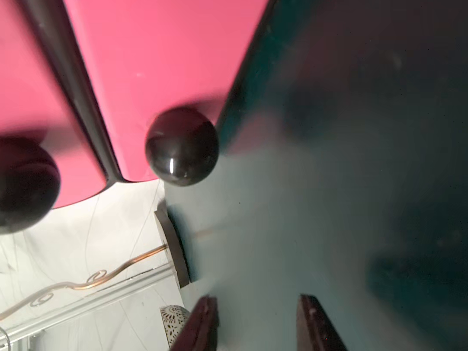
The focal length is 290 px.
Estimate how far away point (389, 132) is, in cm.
7.1
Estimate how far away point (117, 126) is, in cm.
11.3
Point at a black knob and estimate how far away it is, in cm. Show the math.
Pixel: (2, 176)
Edge pixels: (1, 138), (1, 234)
Size in the image = 234 − 138 = 96 px
Real size ≈ 2.9 cm
Depth = focal length × real size ÷ size in the image = 290 × 2.9 ÷ 96 = 8.8 cm
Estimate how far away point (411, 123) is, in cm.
6.5
